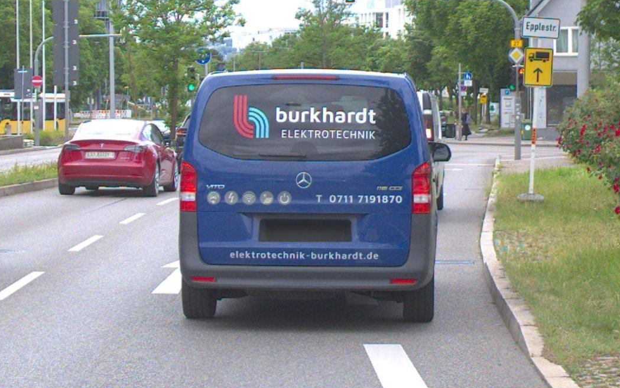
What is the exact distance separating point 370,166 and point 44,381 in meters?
3.19

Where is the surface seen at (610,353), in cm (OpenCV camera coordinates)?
(189, 99, 1277)

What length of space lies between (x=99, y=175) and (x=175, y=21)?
28.3 m

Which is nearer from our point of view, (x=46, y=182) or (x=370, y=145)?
(x=370, y=145)

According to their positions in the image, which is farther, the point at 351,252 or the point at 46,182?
the point at 46,182

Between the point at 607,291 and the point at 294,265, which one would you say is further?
the point at 607,291

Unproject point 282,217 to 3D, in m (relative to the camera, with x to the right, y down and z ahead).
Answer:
(-0.19, 0.16, 13.95)

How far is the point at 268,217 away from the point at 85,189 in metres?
23.9

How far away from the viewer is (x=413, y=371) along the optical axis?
1252 centimetres

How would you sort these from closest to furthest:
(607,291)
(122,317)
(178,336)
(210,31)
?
(178,336)
(122,317)
(607,291)
(210,31)

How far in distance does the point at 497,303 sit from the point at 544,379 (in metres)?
5.05

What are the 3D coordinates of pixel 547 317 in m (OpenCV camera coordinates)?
(1.69, 0.87, 14.45)

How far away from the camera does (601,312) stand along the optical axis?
46.9 ft

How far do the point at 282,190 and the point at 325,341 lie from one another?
1112 millimetres

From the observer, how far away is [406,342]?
45.8ft

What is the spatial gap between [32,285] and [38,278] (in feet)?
2.18

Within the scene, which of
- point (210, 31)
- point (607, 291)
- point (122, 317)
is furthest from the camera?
point (210, 31)

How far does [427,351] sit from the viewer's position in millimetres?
13577

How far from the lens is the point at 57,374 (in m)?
12.1

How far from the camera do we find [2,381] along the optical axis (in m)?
11.6

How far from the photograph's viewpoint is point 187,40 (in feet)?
209

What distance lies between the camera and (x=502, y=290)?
60.5 feet

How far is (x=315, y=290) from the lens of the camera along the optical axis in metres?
13.9
